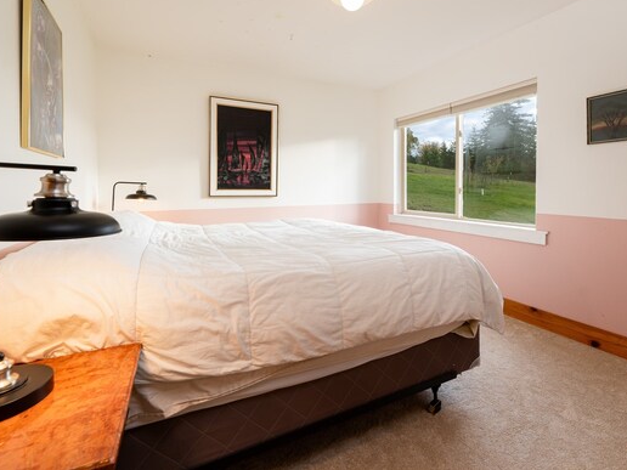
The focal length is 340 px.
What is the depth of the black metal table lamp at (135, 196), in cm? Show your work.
Edges: (110, 207), (156, 196)
True size: about 37.6 cm
Apparent size = sqrt((156 - 110)^2 + (207 - 196)^2) = 47 px
Depth = focal length * true size / apparent size = 340 * 37.6 / 47 = 272.0 cm
